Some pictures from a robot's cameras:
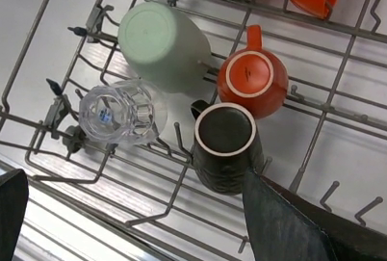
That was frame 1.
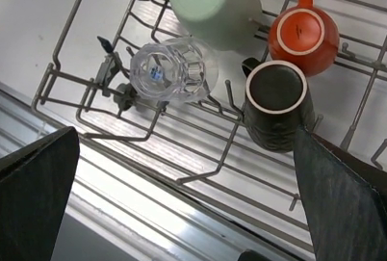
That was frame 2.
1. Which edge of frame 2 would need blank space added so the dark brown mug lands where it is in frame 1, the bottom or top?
top
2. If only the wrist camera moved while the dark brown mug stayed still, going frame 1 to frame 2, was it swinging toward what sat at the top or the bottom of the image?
the bottom
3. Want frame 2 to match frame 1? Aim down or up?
up
